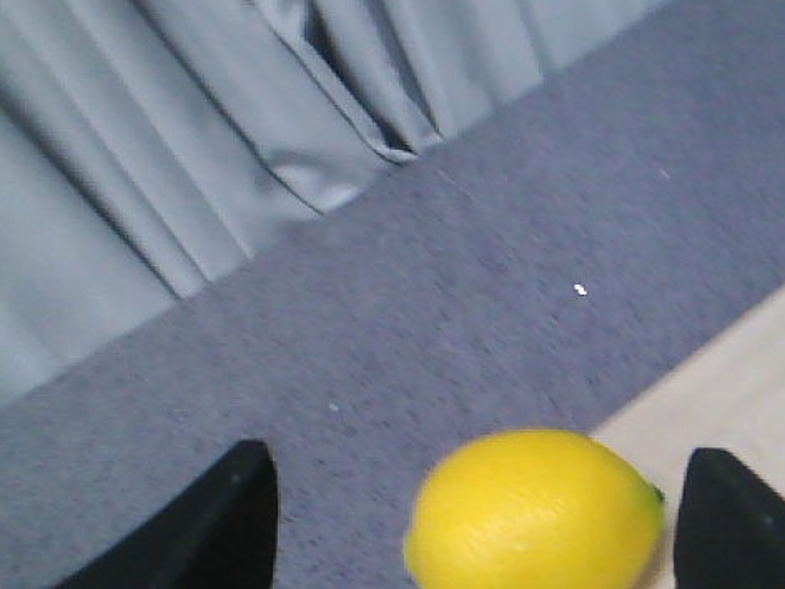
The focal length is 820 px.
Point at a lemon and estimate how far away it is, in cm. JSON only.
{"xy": [534, 533], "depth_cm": 25.7}
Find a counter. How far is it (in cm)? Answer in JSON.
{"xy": [449, 301], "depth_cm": 49.1}
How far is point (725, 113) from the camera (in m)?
0.55
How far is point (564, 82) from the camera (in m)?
0.66
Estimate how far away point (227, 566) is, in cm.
9.3
